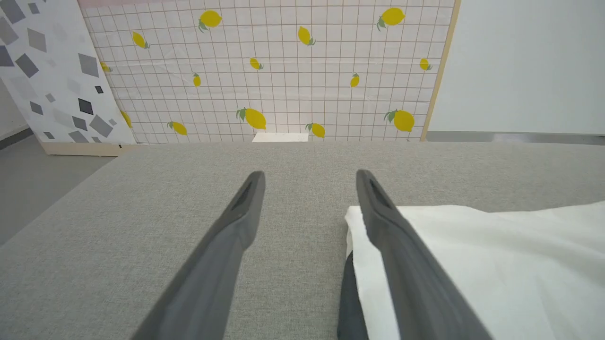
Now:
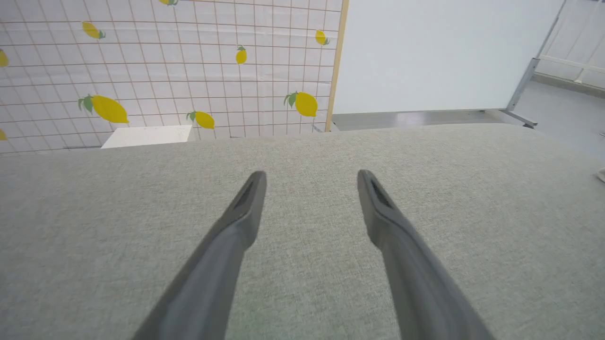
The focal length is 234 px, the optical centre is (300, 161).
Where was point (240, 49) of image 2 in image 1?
[354, 75]
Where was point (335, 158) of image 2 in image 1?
[445, 156]
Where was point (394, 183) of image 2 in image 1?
[491, 174]
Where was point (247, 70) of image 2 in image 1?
[357, 92]
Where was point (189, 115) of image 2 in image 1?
[307, 126]
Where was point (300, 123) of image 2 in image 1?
[396, 137]
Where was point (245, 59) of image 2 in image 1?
[357, 83]
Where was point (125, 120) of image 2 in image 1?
[263, 127]
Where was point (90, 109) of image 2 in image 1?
[242, 118]
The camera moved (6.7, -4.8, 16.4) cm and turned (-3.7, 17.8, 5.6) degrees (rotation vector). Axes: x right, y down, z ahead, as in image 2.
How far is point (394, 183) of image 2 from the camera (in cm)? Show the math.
Same point in image 1: (491, 174)
Lens distortion: small
Without the rotation = (491, 174) rotated by (3.7, -17.8, -5.6) degrees = (392, 145)
Parallax in y = 145 − 183 = -38 px
Pixels from centre = 145 − 161 = -16 px
Depth = (focal length × move down − pixels from centre × move ahead) / parallax = (234 × (-4.8) − (-16) × 16.4) / (-38) = (-1123.2 − (-262.4)) / (-38) = -860.8 / (-38) = 22.7 cm
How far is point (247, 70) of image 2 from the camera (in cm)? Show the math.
Same point in image 1: (357, 92)
Lens distortion: small
Without the rotation = (357, 92) rotated by (3.7, -17.8, -5.6) degrees = (276, 75)
Parallax in x = 276 − 247 = 29 px
Pixels from centre = 276 − 300 = -24 px
Depth = (focal length × move right − pixels from centre × move ahead) / parallax = (234 × 6.7 − (-24) × 16.4) / 29 = (1567.8 − (-393.6)) / 29 = 1961.4 / 29 = 67.6 cm
